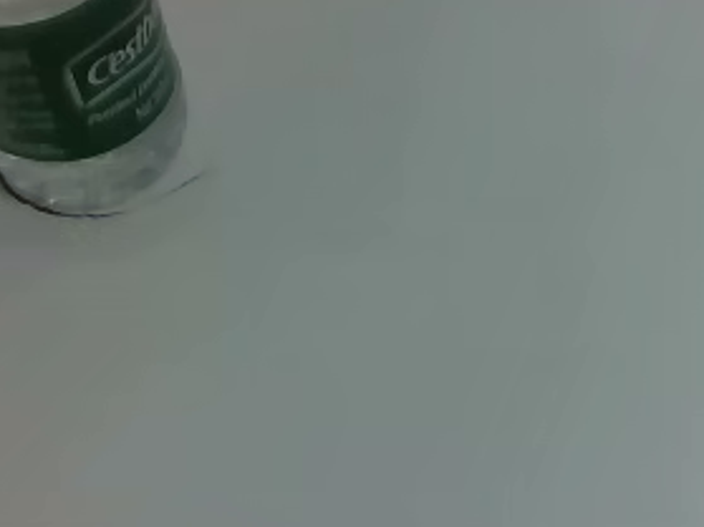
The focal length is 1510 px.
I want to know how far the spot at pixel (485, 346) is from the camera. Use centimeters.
41.2 centimeters.
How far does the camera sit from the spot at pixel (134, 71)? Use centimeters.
41.3 centimeters.
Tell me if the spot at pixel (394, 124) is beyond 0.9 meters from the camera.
No.
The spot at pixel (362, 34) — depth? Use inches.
19.3 inches.
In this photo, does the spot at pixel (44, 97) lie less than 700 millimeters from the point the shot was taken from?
Yes.
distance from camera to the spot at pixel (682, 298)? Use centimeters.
41.8 centimeters.
